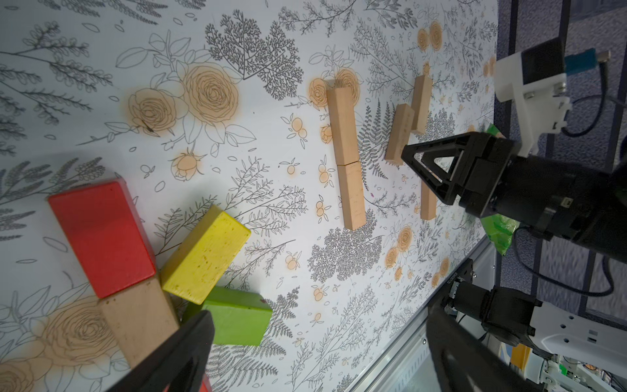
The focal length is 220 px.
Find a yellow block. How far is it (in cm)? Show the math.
Position in the image: (192, 271)
Endpoints: (182, 242), (223, 272)
Size in pixels = √((223 − 182)² + (272 − 242)²) = 51 px
Physical size ≈ 3.6 cm
Depth = focal length × physical size ÷ size in pixels = 220 × 3.6 ÷ 51 = 15.5 cm
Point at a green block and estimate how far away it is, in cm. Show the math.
Position in the image: (240, 311)
Endpoints: (185, 309), (268, 324)
Size in pixels = √((268 − 185)² + (324 − 309)²) = 84 px
Physical size ≈ 6.5 cm
Depth = focal length × physical size ÷ size in pixels = 220 × 6.5 ÷ 84 = 17.0 cm
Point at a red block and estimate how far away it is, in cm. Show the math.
Position in the image: (94, 210)
Endpoints: (84, 187), (128, 287)
Size in pixels = √((128 − 84)² + (287 − 187)²) = 109 px
Physical size ≈ 5.8 cm
Depth = focal length × physical size ÷ size in pixels = 220 × 5.8 ÷ 109 = 11.7 cm
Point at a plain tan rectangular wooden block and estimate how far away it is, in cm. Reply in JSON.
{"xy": [138, 311], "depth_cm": 13.4}
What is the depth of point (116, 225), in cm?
12.5
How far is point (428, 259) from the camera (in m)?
0.418
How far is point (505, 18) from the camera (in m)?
0.522
